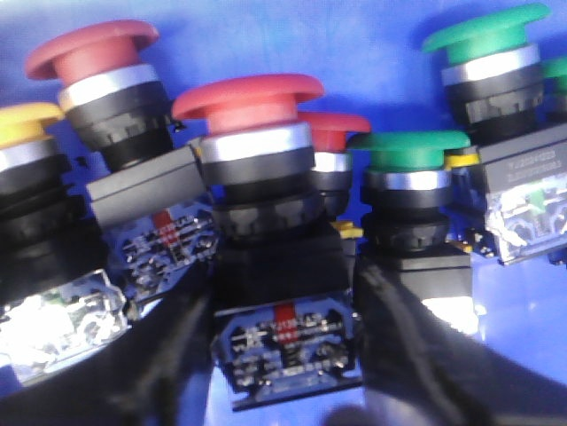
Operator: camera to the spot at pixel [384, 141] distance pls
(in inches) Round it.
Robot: 5 in.
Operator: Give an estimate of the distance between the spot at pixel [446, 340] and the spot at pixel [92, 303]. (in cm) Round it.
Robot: 9 cm.
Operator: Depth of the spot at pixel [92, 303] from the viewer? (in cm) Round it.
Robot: 12 cm.
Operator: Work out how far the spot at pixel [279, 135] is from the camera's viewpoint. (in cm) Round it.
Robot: 10 cm.
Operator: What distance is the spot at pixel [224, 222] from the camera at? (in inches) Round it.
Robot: 4 in.
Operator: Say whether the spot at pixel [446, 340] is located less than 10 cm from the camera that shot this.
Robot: Yes.
